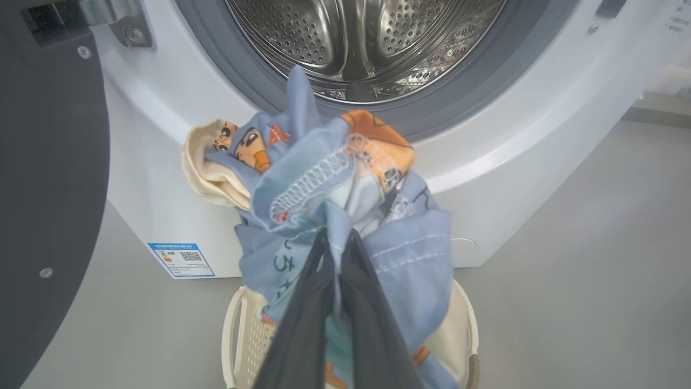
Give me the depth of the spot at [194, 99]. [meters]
Roughly 0.237m from the viewpoint.
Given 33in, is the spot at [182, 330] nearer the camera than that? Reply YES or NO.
YES
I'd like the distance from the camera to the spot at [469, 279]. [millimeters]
525mm.
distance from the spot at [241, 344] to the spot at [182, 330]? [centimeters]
Close to 17.8cm.
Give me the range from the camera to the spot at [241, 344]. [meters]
I'd estimate 0.304m.
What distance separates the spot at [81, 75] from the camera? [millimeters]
Looks like 156mm.
